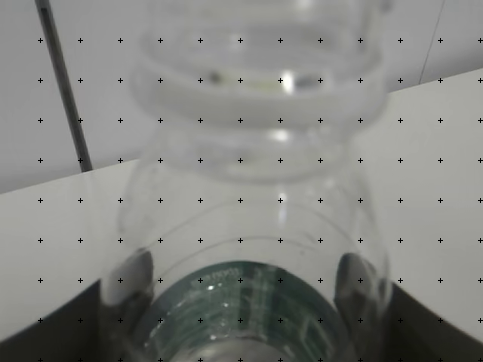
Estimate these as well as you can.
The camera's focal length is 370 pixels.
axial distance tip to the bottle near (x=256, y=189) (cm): 17
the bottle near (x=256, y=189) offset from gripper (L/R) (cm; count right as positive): 1
